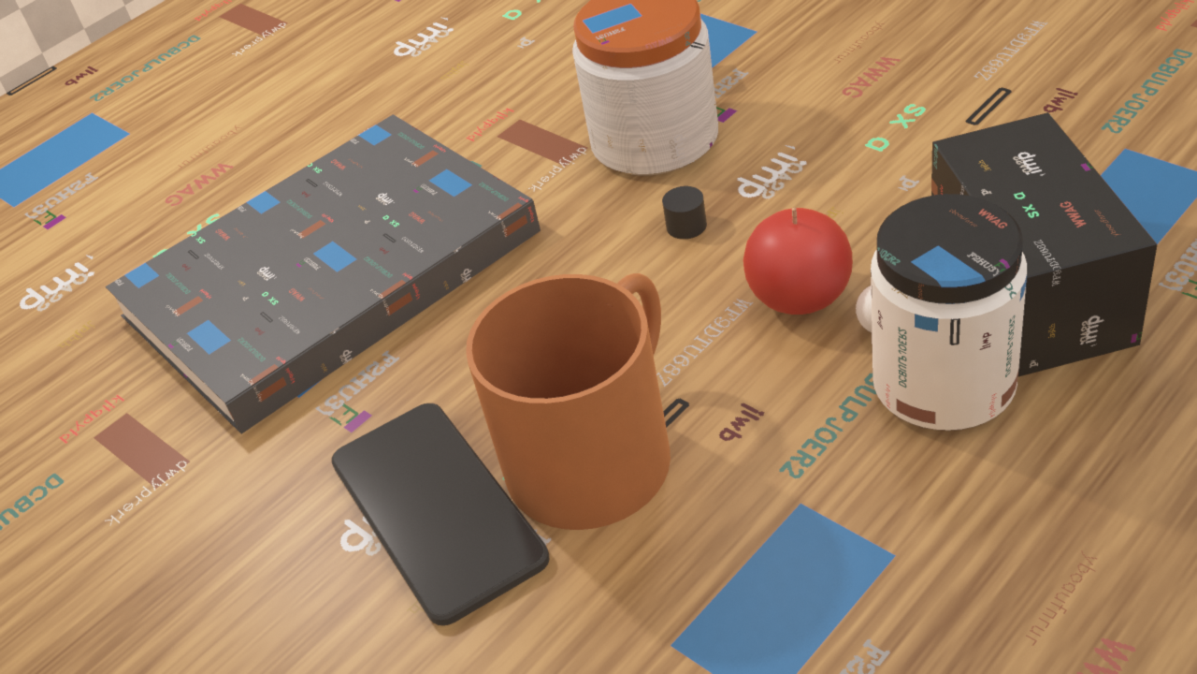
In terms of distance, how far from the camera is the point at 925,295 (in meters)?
0.646

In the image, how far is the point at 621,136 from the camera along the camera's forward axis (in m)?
0.882

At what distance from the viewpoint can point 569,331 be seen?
722 millimetres

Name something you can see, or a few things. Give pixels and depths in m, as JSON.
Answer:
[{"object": "jar", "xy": [947, 311], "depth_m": 0.647}, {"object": "mug", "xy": [584, 433], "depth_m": 0.650}]

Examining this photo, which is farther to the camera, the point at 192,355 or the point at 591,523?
the point at 192,355

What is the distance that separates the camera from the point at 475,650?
65.6 centimetres

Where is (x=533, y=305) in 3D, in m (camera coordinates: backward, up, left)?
(-0.705, 0.016, 0.034)

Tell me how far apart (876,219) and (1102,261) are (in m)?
0.181

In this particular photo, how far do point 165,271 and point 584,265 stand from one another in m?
0.272

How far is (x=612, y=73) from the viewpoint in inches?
33.52

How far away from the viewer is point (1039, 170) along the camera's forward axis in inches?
28.93

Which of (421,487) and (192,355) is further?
(192,355)

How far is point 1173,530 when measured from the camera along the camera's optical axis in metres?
0.644

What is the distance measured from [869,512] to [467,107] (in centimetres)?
47.5

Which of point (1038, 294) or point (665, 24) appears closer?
point (1038, 294)

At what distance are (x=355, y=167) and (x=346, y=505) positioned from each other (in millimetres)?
279

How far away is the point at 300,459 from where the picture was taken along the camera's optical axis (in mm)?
767

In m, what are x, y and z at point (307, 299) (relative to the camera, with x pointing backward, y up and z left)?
(-0.827, 0.023, 0.179)
